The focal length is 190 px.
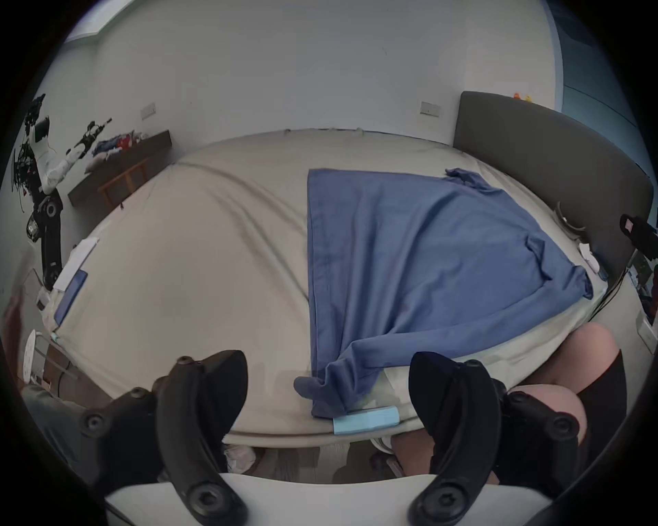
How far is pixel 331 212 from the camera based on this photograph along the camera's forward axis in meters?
0.322

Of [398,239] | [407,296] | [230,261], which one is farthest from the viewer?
[398,239]

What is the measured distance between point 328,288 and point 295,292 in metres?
0.037

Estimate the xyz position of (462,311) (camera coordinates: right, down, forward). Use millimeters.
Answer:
(159, 56, 194)

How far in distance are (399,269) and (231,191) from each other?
0.402 m

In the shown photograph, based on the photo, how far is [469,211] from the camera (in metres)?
0.349

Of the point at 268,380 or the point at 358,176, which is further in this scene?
the point at 358,176

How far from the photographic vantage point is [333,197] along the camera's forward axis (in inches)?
14.10

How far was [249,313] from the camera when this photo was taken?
0.191 m

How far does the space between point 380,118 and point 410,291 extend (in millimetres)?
1384

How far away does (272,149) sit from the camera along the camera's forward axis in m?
0.696

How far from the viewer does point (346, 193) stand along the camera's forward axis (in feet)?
1.227

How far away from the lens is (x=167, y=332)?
165 millimetres

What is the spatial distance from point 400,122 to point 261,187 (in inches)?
50.33

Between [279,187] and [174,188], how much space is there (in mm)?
405

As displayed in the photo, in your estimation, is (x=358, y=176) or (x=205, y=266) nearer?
(x=205, y=266)

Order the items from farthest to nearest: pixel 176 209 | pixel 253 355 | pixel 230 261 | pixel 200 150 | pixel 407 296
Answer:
pixel 200 150, pixel 176 209, pixel 230 261, pixel 407 296, pixel 253 355

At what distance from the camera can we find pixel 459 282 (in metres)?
0.223

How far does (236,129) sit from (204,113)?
29.5 cm

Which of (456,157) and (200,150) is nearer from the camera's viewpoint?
(456,157)

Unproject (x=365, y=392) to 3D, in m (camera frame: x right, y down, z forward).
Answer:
(0.032, 0.114, 0.147)

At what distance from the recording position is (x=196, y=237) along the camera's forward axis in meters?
0.283

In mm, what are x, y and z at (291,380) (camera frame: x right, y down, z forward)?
(-33, 103, 151)
